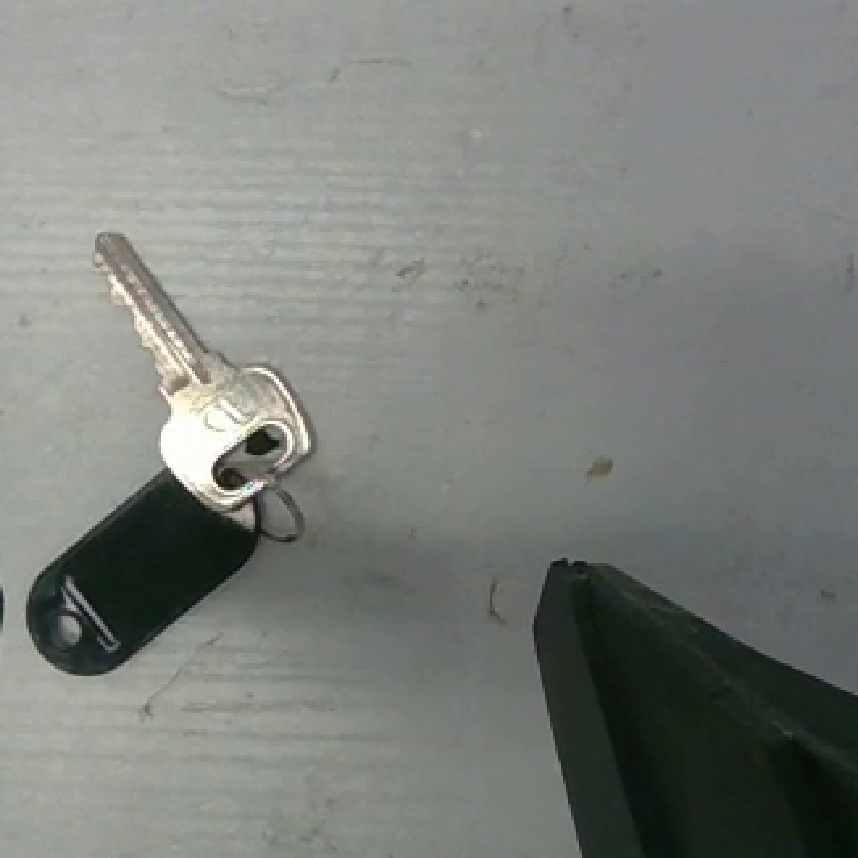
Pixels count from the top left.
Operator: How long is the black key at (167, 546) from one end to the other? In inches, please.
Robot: Maybe 1.6 in.
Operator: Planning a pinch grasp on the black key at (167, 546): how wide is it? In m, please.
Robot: Approximately 0.021 m.
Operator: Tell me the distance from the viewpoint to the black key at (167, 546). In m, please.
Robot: Roughly 0.202 m from the viewpoint.
